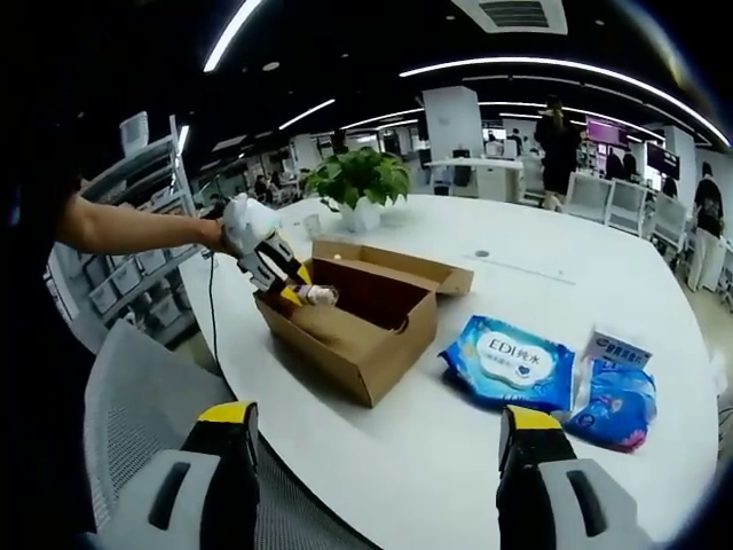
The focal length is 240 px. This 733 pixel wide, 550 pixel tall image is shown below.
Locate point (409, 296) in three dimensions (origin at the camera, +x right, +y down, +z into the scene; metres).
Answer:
(0.047, 0.003, 0.354)

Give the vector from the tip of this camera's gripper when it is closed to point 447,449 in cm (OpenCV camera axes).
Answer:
(6.6, 11.7, 9.4)

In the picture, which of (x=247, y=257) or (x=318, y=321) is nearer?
(x=247, y=257)

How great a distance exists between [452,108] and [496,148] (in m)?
1.369

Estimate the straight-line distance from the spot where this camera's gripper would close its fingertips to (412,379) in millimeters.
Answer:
199

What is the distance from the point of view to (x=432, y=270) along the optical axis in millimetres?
486

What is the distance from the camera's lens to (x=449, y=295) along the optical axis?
458mm

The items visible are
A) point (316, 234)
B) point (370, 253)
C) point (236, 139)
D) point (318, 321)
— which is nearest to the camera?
point (318, 321)

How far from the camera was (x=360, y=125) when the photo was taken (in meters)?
4.973

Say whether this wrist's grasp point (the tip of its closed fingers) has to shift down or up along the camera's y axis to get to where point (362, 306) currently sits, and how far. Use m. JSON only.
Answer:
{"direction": "up", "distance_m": 0.033}

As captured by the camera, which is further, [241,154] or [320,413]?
[241,154]

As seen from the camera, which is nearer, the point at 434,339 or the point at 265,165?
the point at 434,339

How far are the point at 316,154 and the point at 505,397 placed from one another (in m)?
6.820

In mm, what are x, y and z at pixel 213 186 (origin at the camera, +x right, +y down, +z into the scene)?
(-4137, -2734, 4642)

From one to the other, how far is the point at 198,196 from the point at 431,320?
6.672 m

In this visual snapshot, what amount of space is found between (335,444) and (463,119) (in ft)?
20.050

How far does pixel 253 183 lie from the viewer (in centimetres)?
520.1

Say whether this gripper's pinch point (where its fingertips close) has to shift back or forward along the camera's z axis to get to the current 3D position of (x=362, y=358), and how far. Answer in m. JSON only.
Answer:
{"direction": "forward", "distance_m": 0.113}

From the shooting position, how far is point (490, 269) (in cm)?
50.6

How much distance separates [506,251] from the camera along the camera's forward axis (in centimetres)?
56.7

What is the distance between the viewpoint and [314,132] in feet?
16.893

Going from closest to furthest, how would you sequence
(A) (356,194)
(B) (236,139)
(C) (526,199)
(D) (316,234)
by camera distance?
(A) (356,194) → (D) (316,234) → (C) (526,199) → (B) (236,139)

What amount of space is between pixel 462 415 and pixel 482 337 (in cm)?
11.1

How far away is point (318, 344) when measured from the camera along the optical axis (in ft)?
0.899

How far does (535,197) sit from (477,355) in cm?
312.1

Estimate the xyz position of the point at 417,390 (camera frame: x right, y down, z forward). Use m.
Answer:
(0.053, 0.126, 0.299)

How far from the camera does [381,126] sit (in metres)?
4.967
